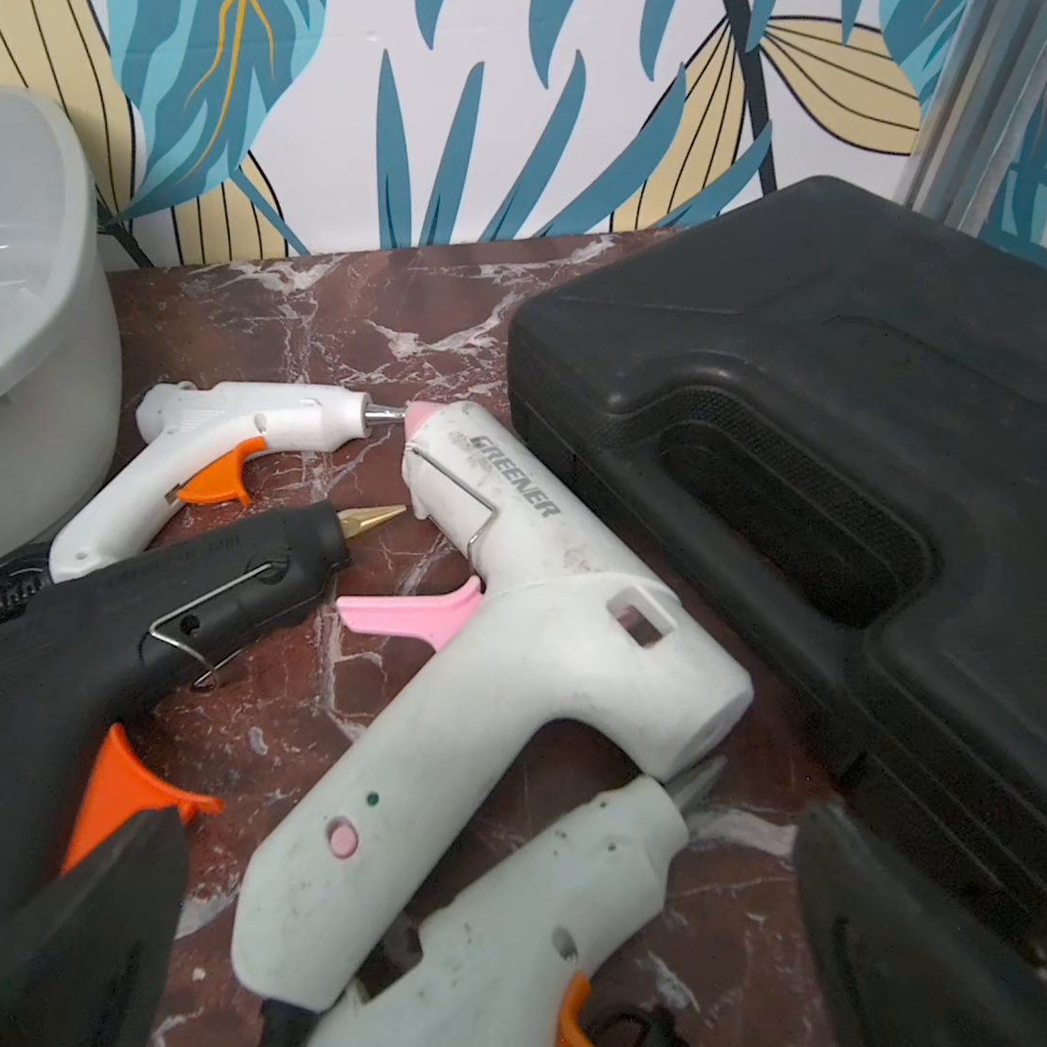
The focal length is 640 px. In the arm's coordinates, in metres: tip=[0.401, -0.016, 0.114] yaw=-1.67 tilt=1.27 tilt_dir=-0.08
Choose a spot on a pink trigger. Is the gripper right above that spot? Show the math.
Pink trigger: pixel (427, 618)
Where the gripper would land: (502, 965)
Error right in the image ≈ -0.024 m
Error up in the image ≈ 0.086 m
Image right, in the arm's axes = (cos(yaw), sin(yaw)) = (cos(-1.67), sin(-1.67)) = (-0.099, -0.995)
Image up, in the arm's axes = (-sin(yaw), cos(yaw)) = (0.995, -0.099)
Move = error right * image right + error up * image up = -0.024 * (-0.099, -0.995) + 0.086 * (0.995, -0.099) = (0.088, 0.015) m
New position = tip + move = (0.401, -0.016) + (0.088, 0.015) = (0.489, -0.001) m
Distance to move = sqrt(0.088^2 + 0.015^2) = 0.089 m
Lined up (within 0.02 m)? 0.089 >= 0.02, so no
